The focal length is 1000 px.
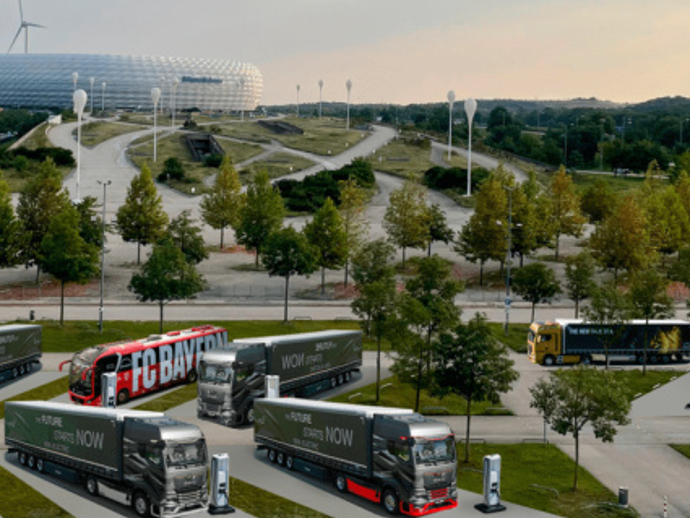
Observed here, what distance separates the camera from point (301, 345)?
148 feet

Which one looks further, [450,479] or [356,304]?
[356,304]

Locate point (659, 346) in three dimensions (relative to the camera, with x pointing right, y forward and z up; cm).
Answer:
(1742, 5461, -487)

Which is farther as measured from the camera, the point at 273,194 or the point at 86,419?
the point at 273,194

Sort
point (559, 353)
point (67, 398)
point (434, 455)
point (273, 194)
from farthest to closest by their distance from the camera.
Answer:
point (273, 194)
point (559, 353)
point (67, 398)
point (434, 455)

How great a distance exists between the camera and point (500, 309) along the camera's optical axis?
2655 inches

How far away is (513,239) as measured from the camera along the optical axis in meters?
76.2

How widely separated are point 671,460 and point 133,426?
2011 centimetres

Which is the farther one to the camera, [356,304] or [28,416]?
[356,304]

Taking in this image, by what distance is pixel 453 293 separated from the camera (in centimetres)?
4842

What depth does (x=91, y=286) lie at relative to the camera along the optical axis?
72445mm

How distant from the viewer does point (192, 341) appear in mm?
48578

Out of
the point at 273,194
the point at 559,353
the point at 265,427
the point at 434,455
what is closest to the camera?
the point at 434,455

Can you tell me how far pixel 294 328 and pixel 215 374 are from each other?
60.4 ft

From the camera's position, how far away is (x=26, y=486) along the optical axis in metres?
34.6

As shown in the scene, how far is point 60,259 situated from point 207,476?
97.5ft

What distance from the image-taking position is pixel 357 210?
7776cm

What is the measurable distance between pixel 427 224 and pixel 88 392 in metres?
40.8

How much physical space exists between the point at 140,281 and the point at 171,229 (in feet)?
55.3

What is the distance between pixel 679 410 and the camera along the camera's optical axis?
150ft

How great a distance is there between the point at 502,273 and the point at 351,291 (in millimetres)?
13131

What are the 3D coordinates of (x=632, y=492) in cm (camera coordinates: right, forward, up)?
(995, 3436, -811)

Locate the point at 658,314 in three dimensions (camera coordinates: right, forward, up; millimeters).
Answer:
(17203, 54182, -3048)
